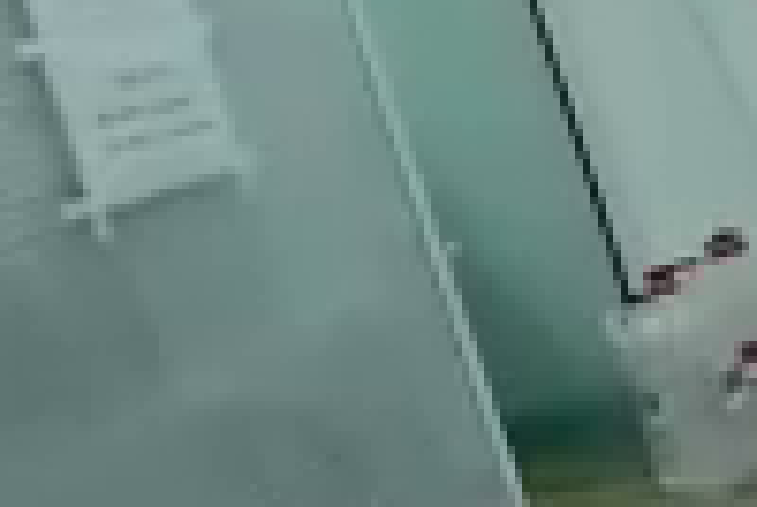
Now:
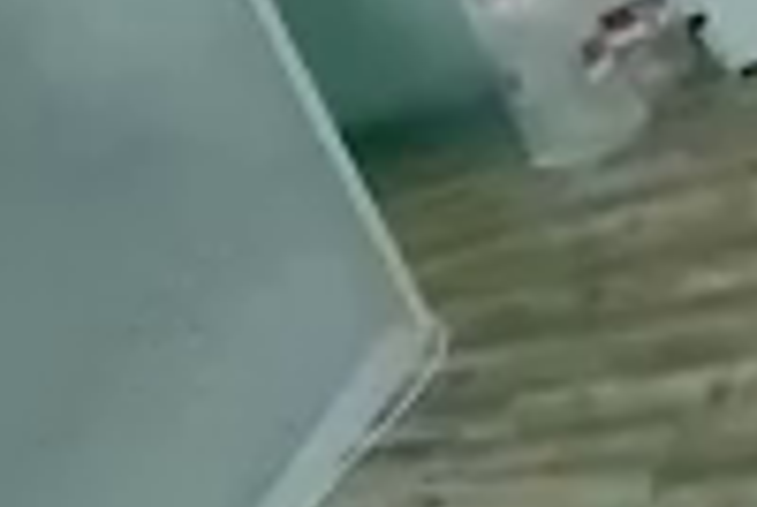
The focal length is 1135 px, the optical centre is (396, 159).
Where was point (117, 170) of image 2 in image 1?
[319, 443]
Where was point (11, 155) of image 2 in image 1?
[233, 415]
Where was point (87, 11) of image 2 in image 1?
[310, 287]
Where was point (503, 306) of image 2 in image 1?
out of view
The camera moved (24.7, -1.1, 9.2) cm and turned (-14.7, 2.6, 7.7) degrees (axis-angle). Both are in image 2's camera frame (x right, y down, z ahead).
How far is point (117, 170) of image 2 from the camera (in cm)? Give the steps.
In image 1: (319, 443)
Lens distortion: small
Without the rotation = (319, 443) rotated by (14.7, -2.6, -7.7) degrees = (289, 158)
Shift in x = 289 - 117 = 172 px
Pixels from centre = 289 - 396 = -107 px
Depth = (focal length * move right - pixels from centre * move ahead) / shift = (1135 * 24.7 - (-107) * 9.2) / 172 = (28034.5 - (-984.4)) / 172 = 29018.9 / 172 = 168.7 cm
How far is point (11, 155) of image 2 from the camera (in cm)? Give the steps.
In image 1: (233, 415)
Lens distortion: too large to triangulate
Estimated depth ≈ 151.0 cm
